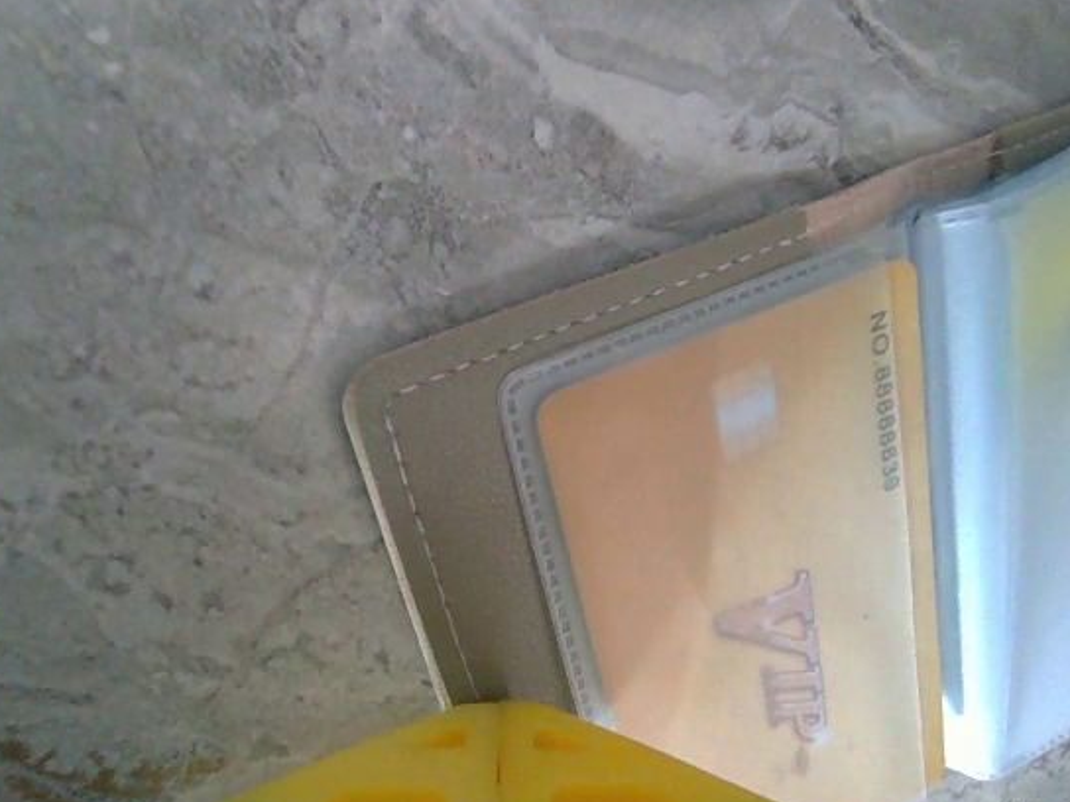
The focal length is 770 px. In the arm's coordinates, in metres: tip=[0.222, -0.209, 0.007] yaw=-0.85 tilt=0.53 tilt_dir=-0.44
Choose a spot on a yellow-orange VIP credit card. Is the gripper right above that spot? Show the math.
Yellow-orange VIP credit card: at (713, 551)
Where the gripper would land: (486, 731)
Offset right in the picture ≈ 0.029 m
Offset up in the picture ≈ 0.021 m
Picture right, in the arm's axes = (cos(yaw), sin(yaw)) = (cos(-0.85), sin(-0.85)) = (0.660, -0.751)
Picture up, in the arm's axes = (-sin(yaw), cos(yaw)) = (0.751, 0.660)
Move = offset right * picture right + offset up * picture up = 0.029 * (0.660, -0.751) + 0.021 * (0.751, 0.660) = (0.035, -0.008) m
Goal = tip + move = (0.222, -0.209) + (0.035, -0.008) = (0.257, -0.217) m
Distance to move = sqrt(0.035^2 + (-0.008)^2) = 0.036 m
Lined up (within 0.02 m)? 0.036 >= 0.02, so no
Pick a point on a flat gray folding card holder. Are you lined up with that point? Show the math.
Flat gray folding card holder: at (453, 443)
Where the gripper would land: (486, 731)
Offset right in the picture ≈ -0.005 m
Offset up in the picture ≈ 0.038 m
Picture right, in the arm's axes = (cos(yaw), sin(yaw)) = (cos(-0.85), sin(-0.85)) = (0.660, -0.751)
Picture up, in the arm's axes = (-sin(yaw), cos(yaw)) = (0.751, 0.660)
Move = offset right * picture right + offset up * picture up = -0.005 * (0.660, -0.751) + 0.038 * (0.751, 0.660) = (0.025, 0.029) m
Goal = tip + move = (0.222, -0.209) + (0.025, 0.029) = (0.247, -0.180) m
Distance to move = sqrt(0.025^2 + 0.029^2) = 0.038 m
Lined up (within 0.02 m)? 0.038 >= 0.02, so no
